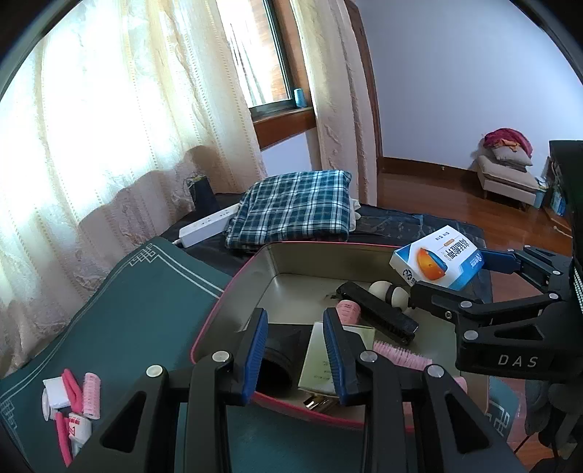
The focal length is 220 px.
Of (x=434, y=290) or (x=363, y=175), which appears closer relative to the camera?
(x=434, y=290)

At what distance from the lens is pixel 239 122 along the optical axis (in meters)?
0.473

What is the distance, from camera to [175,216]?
21.21 inches

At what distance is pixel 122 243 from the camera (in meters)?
0.422

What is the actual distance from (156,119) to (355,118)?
1.068 metres

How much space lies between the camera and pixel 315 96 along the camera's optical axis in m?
0.876

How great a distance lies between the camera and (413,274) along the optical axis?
0.139 meters

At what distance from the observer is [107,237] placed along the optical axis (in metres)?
0.383

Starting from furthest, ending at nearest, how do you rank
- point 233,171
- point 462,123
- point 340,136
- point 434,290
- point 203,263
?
point 462,123, point 340,136, point 233,171, point 203,263, point 434,290

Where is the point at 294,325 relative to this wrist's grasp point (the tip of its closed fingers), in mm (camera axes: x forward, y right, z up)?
(95, 0, -39)

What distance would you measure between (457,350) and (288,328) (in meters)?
0.171

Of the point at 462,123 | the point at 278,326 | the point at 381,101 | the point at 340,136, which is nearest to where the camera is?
the point at 278,326

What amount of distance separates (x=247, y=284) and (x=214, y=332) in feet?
0.240

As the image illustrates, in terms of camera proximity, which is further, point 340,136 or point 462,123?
point 462,123

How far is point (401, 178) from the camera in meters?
2.138

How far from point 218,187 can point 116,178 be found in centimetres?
30.3

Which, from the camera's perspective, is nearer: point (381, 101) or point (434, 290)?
point (434, 290)

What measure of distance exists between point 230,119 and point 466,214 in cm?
190.6

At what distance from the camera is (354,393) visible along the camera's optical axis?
64 millimetres

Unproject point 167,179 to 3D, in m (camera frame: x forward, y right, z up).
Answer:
(0.474, -0.321, 0.191)

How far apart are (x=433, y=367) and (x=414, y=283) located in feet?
0.276

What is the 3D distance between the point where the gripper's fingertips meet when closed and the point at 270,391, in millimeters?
107

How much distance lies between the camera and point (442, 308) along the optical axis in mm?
104

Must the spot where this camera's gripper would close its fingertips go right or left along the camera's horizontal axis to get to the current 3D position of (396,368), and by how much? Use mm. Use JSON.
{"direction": "right", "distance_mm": 38}

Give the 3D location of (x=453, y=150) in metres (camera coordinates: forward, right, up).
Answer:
(1.751, 1.695, 1.126)

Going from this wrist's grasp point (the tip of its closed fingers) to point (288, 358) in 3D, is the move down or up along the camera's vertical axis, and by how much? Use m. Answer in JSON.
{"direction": "down", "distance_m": 0.048}

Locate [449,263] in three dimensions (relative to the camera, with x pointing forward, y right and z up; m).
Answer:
(0.140, 0.117, -0.006)
